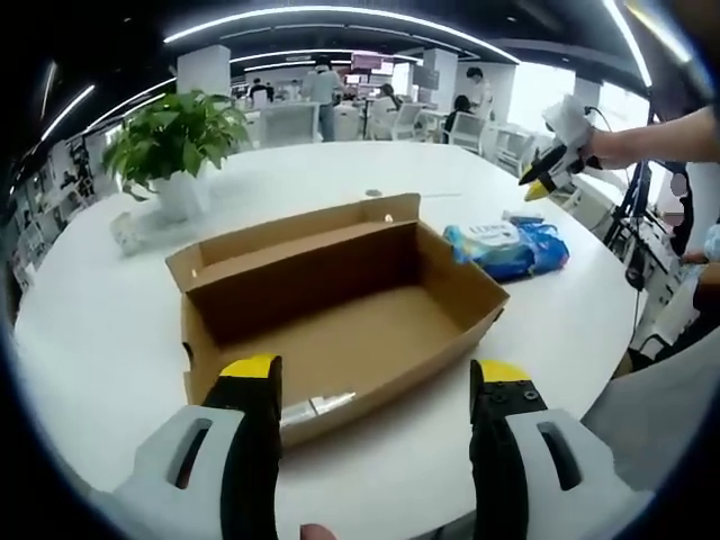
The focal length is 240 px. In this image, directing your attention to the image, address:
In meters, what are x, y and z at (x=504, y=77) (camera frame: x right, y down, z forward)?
(3.185, -4.366, 3.695)

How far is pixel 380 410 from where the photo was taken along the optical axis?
203mm

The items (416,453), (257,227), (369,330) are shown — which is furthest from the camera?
(257,227)

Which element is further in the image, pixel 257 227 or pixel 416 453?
pixel 257 227

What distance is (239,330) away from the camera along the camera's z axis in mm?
245

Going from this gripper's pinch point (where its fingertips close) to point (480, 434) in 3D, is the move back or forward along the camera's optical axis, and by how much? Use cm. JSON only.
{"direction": "back", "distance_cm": 6.4}

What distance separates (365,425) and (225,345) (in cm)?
18.2

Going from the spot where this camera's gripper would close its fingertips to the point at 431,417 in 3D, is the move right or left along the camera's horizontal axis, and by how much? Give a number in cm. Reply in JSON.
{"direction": "right", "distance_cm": 6.4}

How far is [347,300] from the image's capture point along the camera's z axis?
0.305 meters

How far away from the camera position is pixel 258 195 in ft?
1.761

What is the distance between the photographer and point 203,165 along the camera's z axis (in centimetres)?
41.6

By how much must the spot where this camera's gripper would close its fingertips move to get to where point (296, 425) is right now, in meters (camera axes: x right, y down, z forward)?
(-0.049, 0.065, 0.008)

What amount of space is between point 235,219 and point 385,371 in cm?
42.3

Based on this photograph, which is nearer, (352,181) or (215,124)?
(215,124)

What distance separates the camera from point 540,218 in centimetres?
41.4

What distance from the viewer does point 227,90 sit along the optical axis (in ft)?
11.401

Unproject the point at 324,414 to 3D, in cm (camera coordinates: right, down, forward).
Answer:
(-3.2, 10.8, 14.1)

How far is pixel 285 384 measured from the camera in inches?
8.38

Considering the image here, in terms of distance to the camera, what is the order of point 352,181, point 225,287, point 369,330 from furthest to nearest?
point 352,181, point 369,330, point 225,287

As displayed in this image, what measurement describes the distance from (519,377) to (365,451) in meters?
0.171

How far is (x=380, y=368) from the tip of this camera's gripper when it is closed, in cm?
13.0

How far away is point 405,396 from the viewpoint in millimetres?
215

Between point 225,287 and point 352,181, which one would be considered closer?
point 225,287

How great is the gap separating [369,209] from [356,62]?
11.021 feet

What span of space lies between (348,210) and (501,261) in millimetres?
272

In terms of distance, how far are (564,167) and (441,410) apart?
38.1 centimetres

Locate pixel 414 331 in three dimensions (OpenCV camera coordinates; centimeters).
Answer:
(5.3, 8.4, 27.6)
